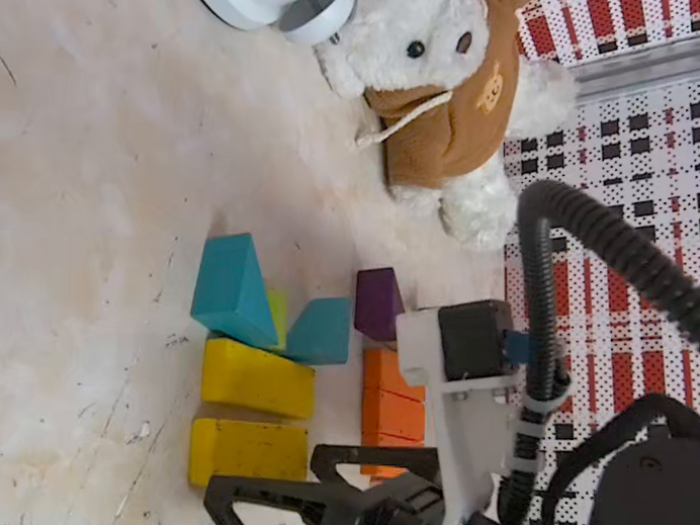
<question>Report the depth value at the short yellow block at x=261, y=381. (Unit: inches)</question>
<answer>14.5 inches</answer>
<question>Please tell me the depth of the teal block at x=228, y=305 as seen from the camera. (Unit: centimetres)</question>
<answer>33.4 centimetres</answer>
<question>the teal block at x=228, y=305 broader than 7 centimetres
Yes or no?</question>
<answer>no</answer>
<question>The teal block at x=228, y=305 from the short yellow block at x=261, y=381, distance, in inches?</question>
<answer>2.1 inches</answer>
